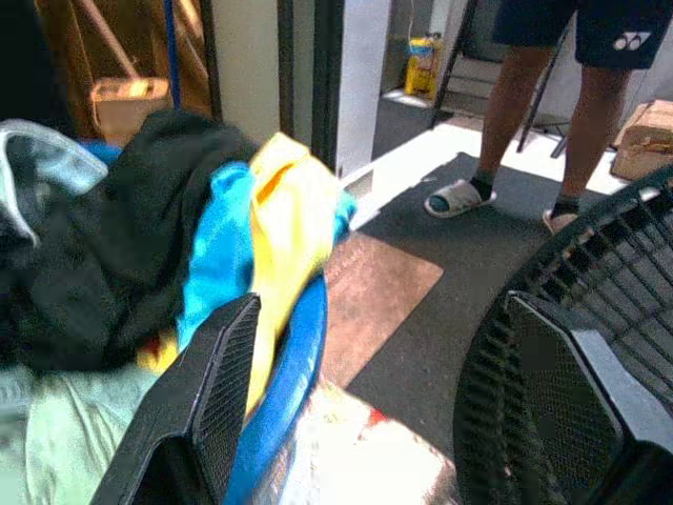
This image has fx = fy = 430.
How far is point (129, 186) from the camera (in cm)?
23.0
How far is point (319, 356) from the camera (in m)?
0.163
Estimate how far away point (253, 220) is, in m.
0.200
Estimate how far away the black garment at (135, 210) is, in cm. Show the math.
True size ≈ 15.1 cm
Endpoints: (60, 369), (182, 111)
Size in the image = sqrt((182 - 60)^2 + (369 - 111)^2) = 285 px
Distance from the camera = focal length * true size / size in the image = 430 * 15.1 / 285 = 22.8 cm
